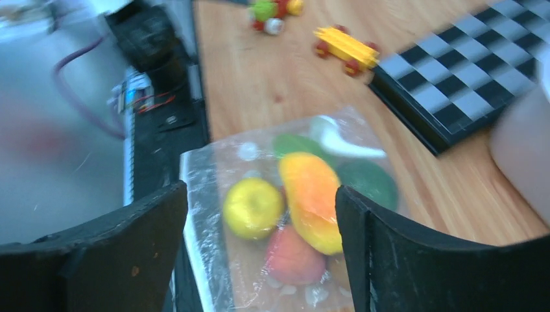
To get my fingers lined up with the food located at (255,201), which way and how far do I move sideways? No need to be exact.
Left 14 millimetres
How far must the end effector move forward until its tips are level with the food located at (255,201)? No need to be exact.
Around 81 millimetres
